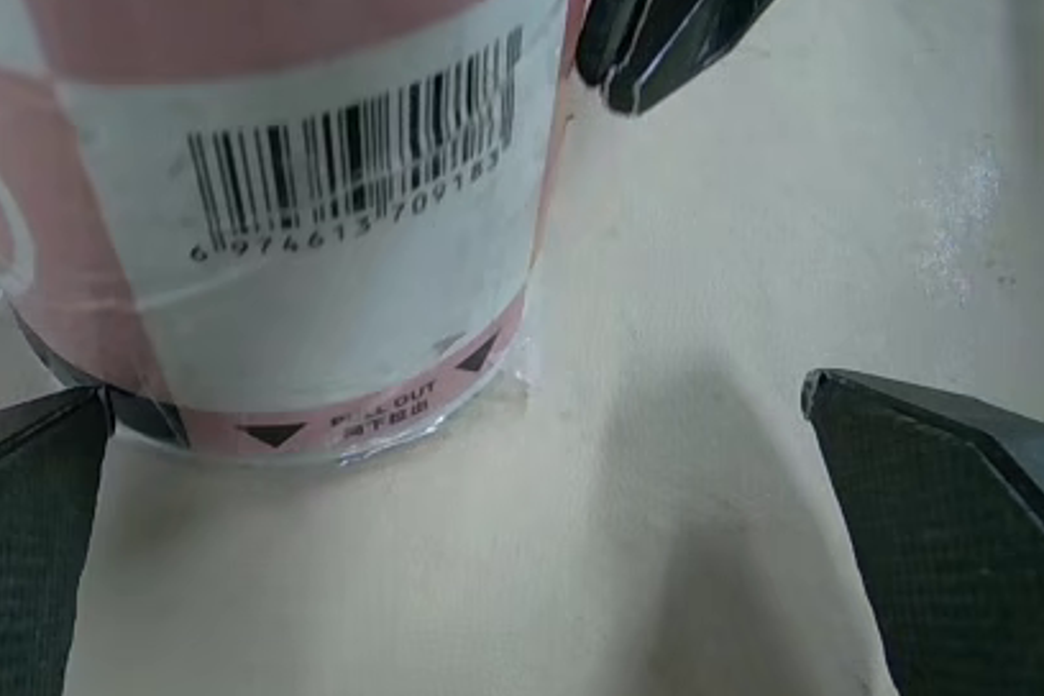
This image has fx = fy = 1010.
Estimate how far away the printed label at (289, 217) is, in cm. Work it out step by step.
Actual span ≈ 3.5 cm
Edges: (124, 264), (545, 146)
Span in the image = √((545 - 124)² + (264 - 146)²) = 437 px
Depth = focal length × actual span / span in the image = 1010 × 3.5 / 437 = 8.1 cm
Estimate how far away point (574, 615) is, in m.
0.10
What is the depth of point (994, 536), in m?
0.07
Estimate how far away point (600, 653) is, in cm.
9.9
